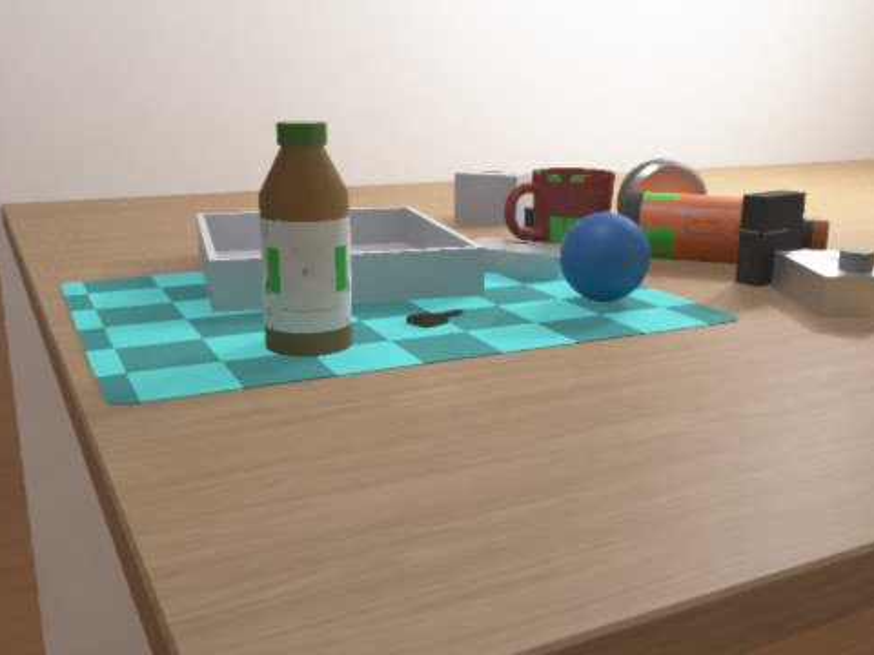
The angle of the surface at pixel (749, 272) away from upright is 0°.
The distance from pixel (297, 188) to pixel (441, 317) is 150 mm.
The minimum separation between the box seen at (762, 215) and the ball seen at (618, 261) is 107 mm.
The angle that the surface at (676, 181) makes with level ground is 90°.
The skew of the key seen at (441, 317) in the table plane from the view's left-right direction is 45°.
